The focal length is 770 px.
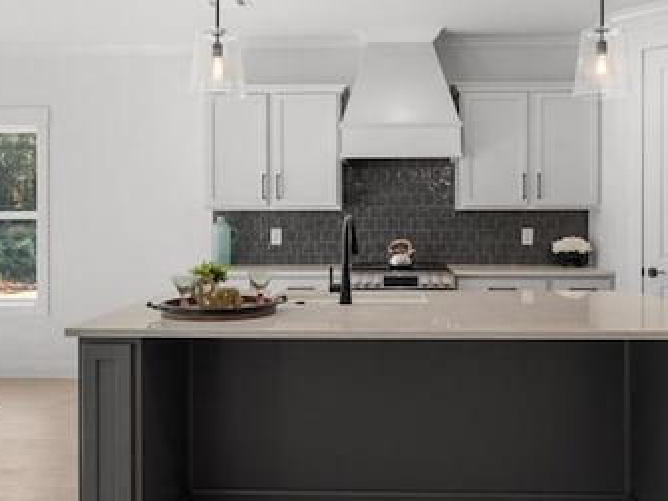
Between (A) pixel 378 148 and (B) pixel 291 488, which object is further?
(A) pixel 378 148

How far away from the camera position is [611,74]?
9.06ft

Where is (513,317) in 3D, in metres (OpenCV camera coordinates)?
(0.64, 0.24, 2.74)

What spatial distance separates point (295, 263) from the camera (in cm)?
592

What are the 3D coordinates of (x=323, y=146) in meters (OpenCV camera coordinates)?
(-0.08, -0.76, 5.54)

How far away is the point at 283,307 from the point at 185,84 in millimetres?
3480

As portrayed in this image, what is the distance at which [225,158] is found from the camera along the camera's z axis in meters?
5.58

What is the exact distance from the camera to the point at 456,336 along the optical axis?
2.41 metres

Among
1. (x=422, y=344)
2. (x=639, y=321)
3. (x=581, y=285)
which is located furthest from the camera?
(x=581, y=285)

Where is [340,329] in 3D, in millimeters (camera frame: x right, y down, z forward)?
(24, 253, 2488)

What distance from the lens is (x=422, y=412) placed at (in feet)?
10.3

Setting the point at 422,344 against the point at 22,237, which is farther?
the point at 22,237

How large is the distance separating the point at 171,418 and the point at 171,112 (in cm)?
354

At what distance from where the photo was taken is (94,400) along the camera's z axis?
259 centimetres

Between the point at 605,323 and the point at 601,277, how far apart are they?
2.88m

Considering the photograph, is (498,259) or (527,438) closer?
(527,438)

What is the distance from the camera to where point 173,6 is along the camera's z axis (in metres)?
5.00

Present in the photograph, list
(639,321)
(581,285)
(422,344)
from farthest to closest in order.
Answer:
(581,285)
(422,344)
(639,321)

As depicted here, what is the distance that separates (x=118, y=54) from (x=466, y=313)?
4.23 metres

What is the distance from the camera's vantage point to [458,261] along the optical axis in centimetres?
589

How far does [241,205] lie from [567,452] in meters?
3.17

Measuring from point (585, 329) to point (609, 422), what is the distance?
2.89 feet

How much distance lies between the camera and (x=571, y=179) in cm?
550
